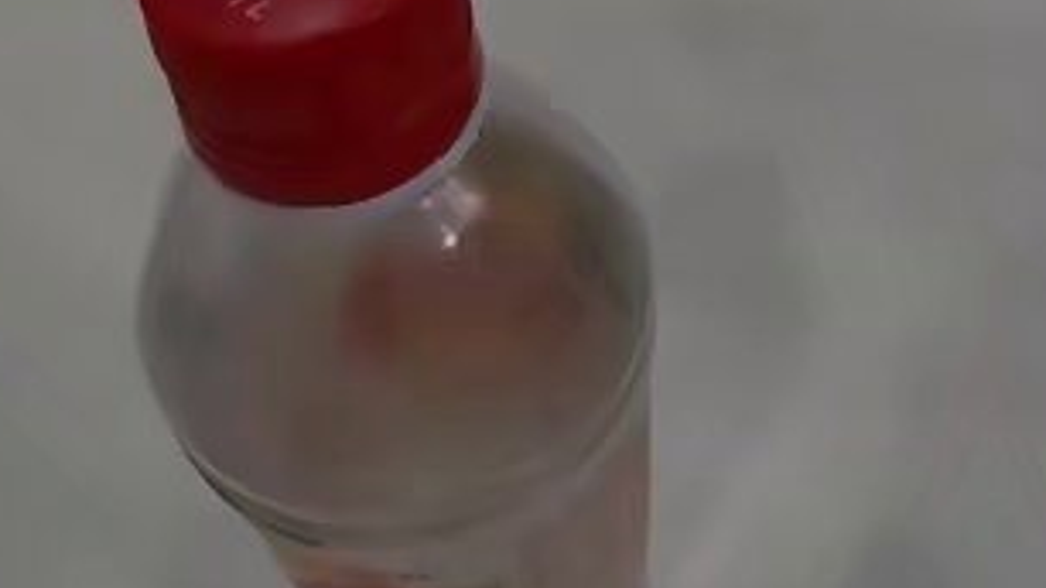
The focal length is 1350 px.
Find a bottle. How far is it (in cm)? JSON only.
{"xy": [425, 340], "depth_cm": 15.1}
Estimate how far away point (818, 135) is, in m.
0.361
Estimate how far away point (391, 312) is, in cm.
14.8
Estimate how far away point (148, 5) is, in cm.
12.1
